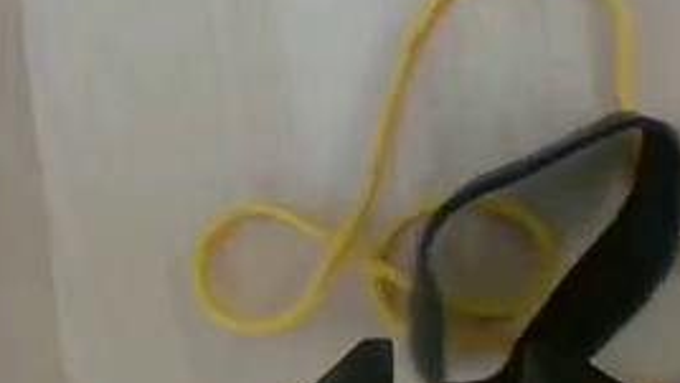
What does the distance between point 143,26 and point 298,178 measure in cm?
4.0

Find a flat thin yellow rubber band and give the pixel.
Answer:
[392,102]

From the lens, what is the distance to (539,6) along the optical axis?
0.439 ft

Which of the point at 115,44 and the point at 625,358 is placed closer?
the point at 625,358

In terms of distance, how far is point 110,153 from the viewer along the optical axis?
15.5 centimetres

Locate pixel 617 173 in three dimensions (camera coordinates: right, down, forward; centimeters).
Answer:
(4.5, -0.3, 13.0)

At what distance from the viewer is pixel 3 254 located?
161 millimetres

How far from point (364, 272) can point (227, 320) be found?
2.7 cm

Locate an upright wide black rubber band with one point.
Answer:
(544,277)

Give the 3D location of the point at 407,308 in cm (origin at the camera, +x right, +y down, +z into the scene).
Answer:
(1.2, 2.0, 13.9)

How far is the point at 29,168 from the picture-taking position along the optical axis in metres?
0.159

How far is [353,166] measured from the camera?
0.143 metres

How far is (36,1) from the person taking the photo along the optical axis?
0.158 meters

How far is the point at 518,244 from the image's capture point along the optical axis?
134mm

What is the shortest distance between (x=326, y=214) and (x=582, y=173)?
4.4cm

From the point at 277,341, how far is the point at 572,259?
54 millimetres

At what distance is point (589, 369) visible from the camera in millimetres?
93
